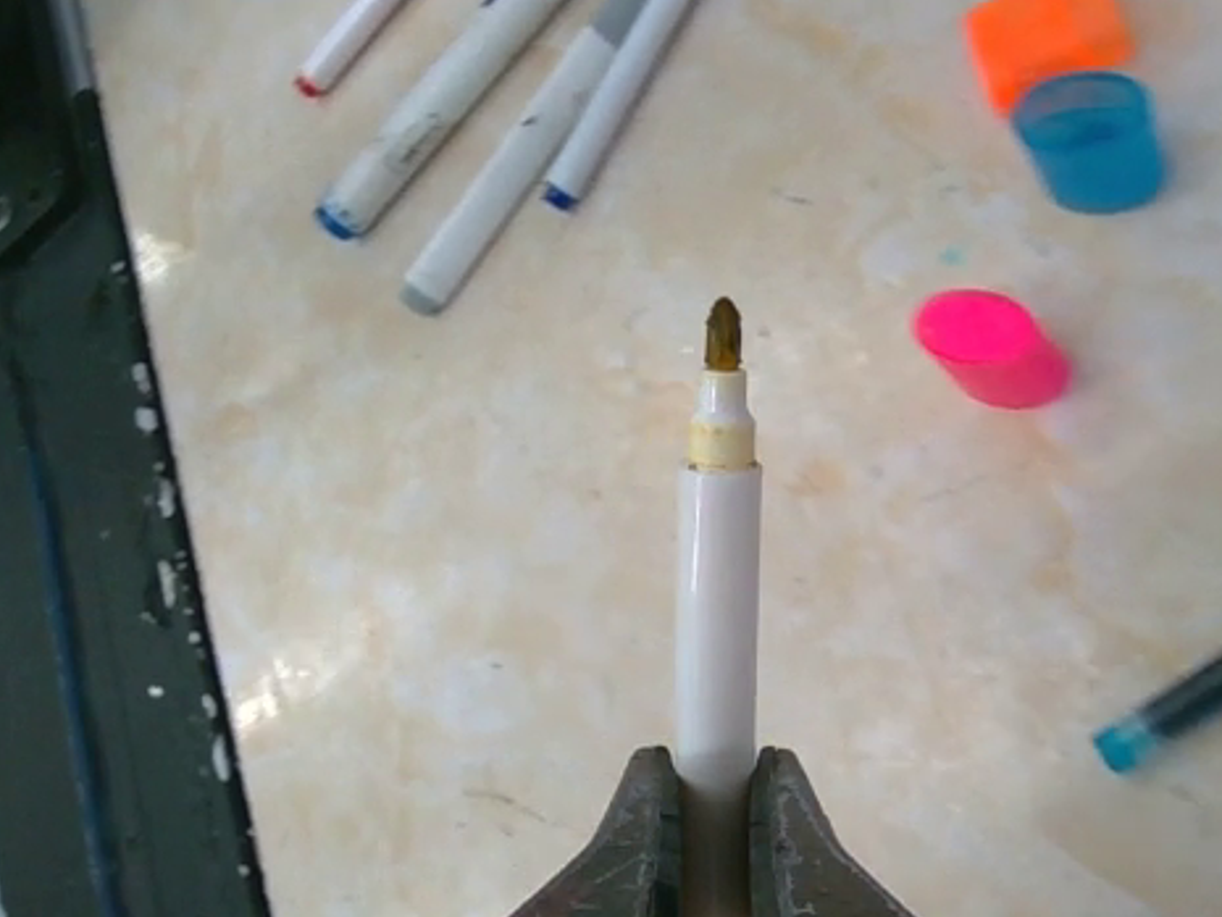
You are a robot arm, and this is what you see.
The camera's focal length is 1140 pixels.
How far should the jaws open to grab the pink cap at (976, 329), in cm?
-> 1.9 centimeters
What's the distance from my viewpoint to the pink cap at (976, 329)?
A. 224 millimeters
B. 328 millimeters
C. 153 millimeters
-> A
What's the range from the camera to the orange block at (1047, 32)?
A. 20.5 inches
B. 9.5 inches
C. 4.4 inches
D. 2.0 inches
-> B
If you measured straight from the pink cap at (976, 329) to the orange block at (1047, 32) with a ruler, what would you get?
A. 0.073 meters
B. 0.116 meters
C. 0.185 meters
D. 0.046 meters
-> A
